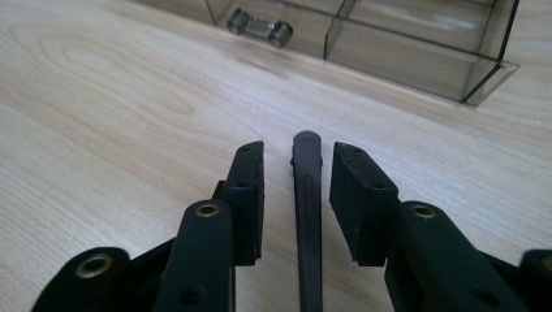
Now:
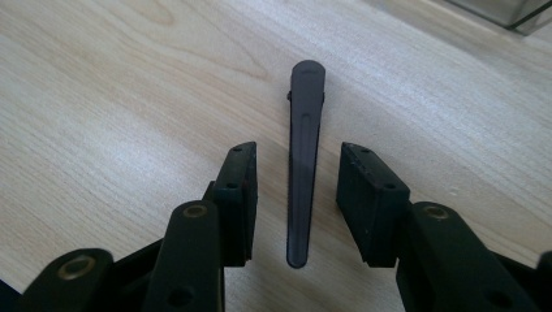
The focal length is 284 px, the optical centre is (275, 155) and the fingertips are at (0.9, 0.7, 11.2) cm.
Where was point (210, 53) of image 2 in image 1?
[223, 134]
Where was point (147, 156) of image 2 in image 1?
[163, 224]
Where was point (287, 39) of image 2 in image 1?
[286, 120]
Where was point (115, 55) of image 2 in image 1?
[142, 139]
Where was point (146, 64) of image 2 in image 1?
[168, 145]
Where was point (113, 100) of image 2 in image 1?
[136, 176]
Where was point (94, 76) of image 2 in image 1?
[122, 156]
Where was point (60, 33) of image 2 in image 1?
[98, 124]
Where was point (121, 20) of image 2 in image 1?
[150, 112]
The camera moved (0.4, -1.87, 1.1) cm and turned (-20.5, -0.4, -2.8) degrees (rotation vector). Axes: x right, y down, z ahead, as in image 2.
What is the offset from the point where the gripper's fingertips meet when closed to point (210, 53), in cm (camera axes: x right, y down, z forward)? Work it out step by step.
Match in image 1: (223, 134)
Lens distortion: small
Corrected for the turn = (223, 134) rotated by (20.5, 0.4, 2.8) degrees = (224, 21)
Disparity in y = 21 − 53 = -32 px
Pixels from centre = 21 − 155 = -134 px
Depth = (focal length × move down − pixels from centre × move ahead) / disparity = (284 × (-1.87) − (-134) × 1.1) / (-32) = (-531.08 − (-147.4)) / (-32) = -383.68 / (-32) = 12.0 cm
Right of the camera = (x − centre x) × depth / focal length = (210 − 275) × 12.0 / 284 = -2.7 cm
Down from the camera = (y − centre y) × depth / focal length = (53 − 155) × 12.0 / 284 = -4.3 cm
From the fingertips = (right, down, depth) − fingertips = (-2.7, -4.3, 12.0) − (0.9, 0.7, 11.2) = (-3.6, -5.0, 0.8) cm
If I closed now, would that point be between the fingertips? no
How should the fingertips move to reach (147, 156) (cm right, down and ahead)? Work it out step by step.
Match in image 1: (163, 224)
Lens distortion: small
Corrected for the turn = (163, 224) rotated by (20.5, 0.4, 2.8) degrees = (167, 116)
Disparity in y = 116 − 156 = -40 px
Pixels from centre = 116 − 155 = -39 px
Depth = (focal length × move down − pixels from centre × move ahead) / disparity = (284 × (-1.87) − (-39) × 1.1) / (-40) = (-531.08 − (-42.9)) / (-40) = -488.18 / (-40) = 12.2 cm
Right of the camera = (x − centre x) × depth / focal length = (147 − 275) × 12.2 / 284 = -5.5 cm
Down from the camera = (y − centre y) × depth / focal length = (156 − 155) × 12.2 / 284 = 0.0 cm
From the fingertips = (right, down, depth) − fingertips = (-5.5, 0.0, 12.2) − (0.9, 0.7, 11.2) = (-6.4, -0.7, 1.0) cm
If I closed now, would that point be between the fingertips? no
